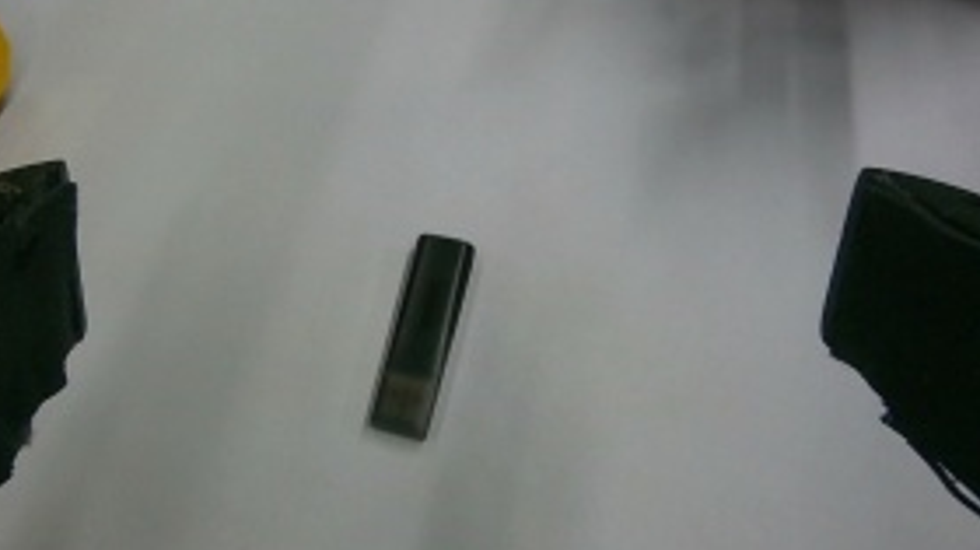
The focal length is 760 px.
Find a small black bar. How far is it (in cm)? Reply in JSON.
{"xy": [421, 334], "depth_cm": 21.8}
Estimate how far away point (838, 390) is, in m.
0.21
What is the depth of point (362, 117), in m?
0.28
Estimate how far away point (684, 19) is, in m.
0.30
